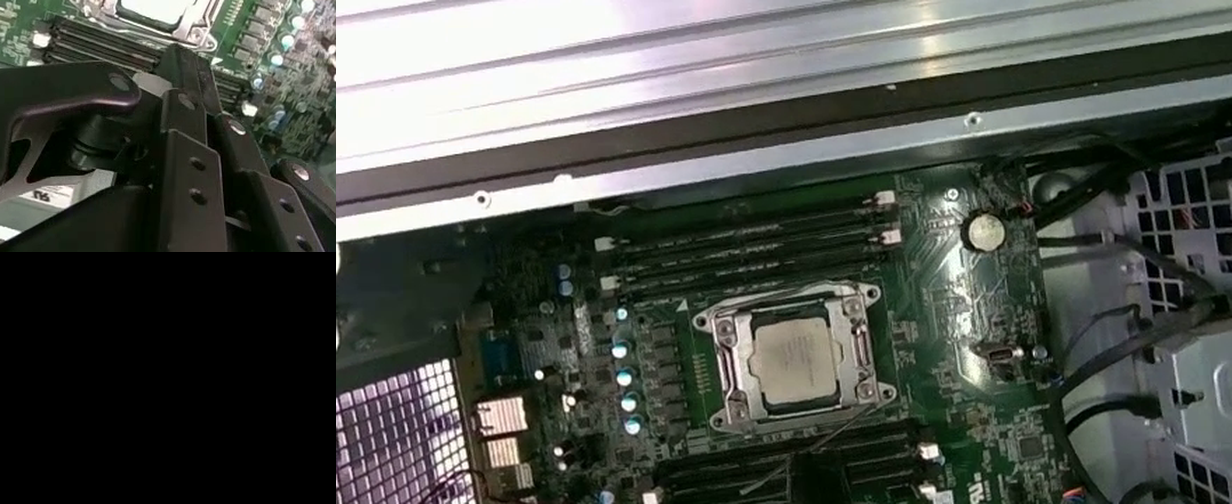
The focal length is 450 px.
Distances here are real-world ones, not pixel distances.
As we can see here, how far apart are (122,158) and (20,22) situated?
21.6 centimetres

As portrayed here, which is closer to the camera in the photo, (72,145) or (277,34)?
(72,145)

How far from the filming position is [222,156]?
0.118 metres

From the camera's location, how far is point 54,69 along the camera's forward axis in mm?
105

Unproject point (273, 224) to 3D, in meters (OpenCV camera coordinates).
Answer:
(0.021, 0.019, 0.090)

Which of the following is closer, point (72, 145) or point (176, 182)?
point (176, 182)

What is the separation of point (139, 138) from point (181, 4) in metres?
0.190

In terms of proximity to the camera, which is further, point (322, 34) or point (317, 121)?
point (317, 121)

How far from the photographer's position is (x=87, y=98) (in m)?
0.103

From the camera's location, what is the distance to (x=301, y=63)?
0.317 m

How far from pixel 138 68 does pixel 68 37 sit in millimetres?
53

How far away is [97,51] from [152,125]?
20.2cm

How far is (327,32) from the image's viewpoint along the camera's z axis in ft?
0.999

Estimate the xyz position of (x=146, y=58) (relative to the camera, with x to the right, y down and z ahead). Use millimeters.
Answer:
(-15, -47, 310)

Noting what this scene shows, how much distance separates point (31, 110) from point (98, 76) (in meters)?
0.025

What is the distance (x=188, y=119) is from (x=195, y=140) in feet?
0.038

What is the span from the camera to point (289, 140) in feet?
1.156

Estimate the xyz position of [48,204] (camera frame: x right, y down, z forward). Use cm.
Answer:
(-5.9, 3.9, 22.4)

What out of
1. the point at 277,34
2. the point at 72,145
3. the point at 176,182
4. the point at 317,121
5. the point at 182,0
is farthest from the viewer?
the point at 317,121

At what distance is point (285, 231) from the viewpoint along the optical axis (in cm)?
8.9

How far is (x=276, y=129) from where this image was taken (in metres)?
0.346

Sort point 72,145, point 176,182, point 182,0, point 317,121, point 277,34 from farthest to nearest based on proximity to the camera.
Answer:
point 317,121
point 277,34
point 182,0
point 72,145
point 176,182

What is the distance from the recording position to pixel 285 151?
0.357 metres
